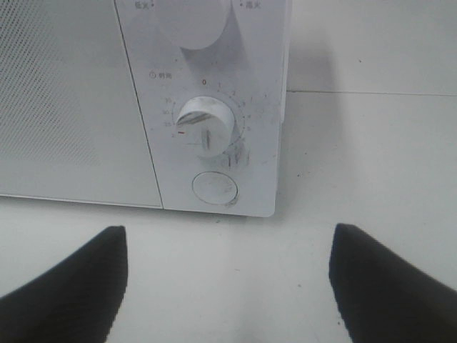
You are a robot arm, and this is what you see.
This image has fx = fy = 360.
(1) Should the microwave at column 143, row 103 go left or right if it is to be horizontally centred in this photo?
Solution: Right.
(2) As the camera sees it, how much left or right, up or down, and forward or back does the round button at column 215, row 189 need to travel to get to the microwave at column 143, row 103? (in centimeters)
Solution: Left by 4.6 centimeters, up by 6.0 centimeters, back by 4.0 centimeters.
(3) Assess: is the round button at column 215, row 189 too wide for a finger spread of 9 centimeters?
Solution: No.
